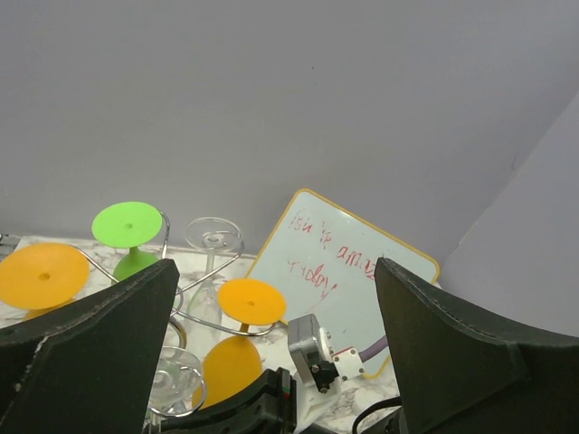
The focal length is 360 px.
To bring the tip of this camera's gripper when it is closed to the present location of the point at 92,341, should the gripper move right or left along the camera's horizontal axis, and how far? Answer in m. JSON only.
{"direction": "left", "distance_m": 0.042}

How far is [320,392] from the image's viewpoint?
0.846 feet

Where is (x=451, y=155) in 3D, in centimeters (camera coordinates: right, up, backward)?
(38.3, 16.0, -84.7)

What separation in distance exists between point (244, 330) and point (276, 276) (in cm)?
39.4

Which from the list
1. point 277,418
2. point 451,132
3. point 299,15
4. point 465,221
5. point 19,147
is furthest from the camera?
point 465,221

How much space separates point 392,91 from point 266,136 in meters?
0.27

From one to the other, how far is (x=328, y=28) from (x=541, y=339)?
0.65 m

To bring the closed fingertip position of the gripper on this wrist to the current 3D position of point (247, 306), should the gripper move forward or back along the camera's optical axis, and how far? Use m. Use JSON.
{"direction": "forward", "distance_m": 0.226}

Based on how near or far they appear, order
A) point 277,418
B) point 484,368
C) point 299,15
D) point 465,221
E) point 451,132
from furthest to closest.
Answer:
point 465,221 → point 451,132 → point 299,15 → point 277,418 → point 484,368

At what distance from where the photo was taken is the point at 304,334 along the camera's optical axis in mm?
268

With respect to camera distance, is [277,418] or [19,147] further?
[19,147]

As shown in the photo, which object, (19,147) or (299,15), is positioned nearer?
(299,15)

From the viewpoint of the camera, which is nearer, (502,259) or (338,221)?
(338,221)

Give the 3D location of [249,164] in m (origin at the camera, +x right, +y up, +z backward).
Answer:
(-0.093, 0.123, -0.759)

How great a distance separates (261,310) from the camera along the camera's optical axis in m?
0.37

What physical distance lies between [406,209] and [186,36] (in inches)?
25.89

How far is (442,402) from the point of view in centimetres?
8.5

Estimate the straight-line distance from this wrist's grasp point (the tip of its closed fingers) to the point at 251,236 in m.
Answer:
0.76

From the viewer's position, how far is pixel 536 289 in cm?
83.9

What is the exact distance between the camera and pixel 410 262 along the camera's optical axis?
2.410 ft

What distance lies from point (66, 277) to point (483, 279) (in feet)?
3.28

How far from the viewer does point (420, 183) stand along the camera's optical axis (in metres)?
0.89

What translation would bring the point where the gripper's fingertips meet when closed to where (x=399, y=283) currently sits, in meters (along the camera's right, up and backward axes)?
(0.042, -0.002, 0.032)

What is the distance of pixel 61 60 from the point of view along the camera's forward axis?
0.57m

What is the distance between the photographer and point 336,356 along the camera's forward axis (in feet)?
0.82

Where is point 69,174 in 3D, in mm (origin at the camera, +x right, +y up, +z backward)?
(-446, 95, -701)

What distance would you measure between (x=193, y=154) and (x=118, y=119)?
148 mm
